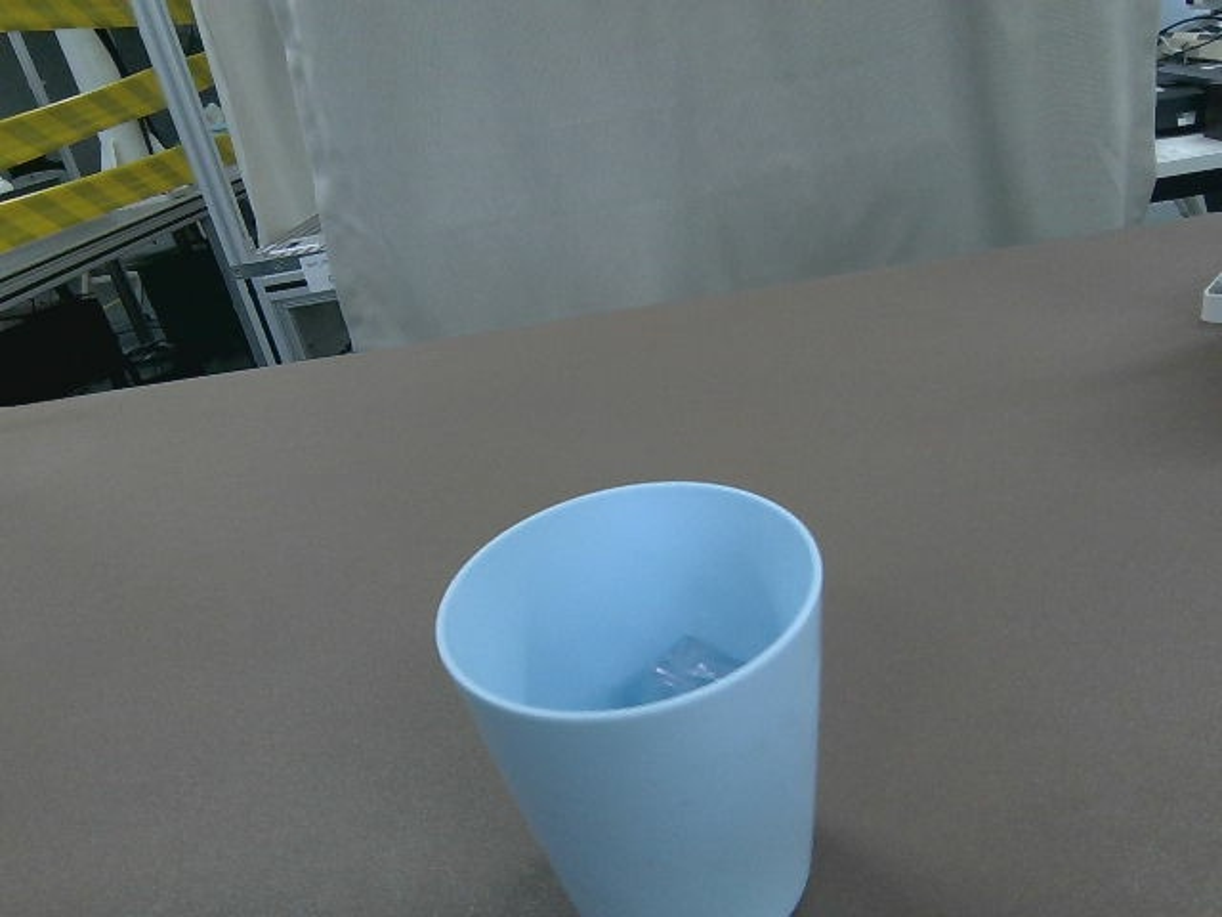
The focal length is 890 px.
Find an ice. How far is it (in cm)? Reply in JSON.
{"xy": [694, 663], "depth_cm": 21.5}
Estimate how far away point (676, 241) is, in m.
1.137
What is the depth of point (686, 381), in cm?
47.4
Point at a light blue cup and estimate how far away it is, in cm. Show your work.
Position in the image: (663, 807)
Edge pixels: (466, 699), (818, 699)
Size in pixels = 818 - 466 = 352 px
Physical size ≈ 6.7 cm
Distance = focal length · physical size / size in pixels = 890 · 6.7 / 352 = 16.9 cm
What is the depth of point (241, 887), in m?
0.230
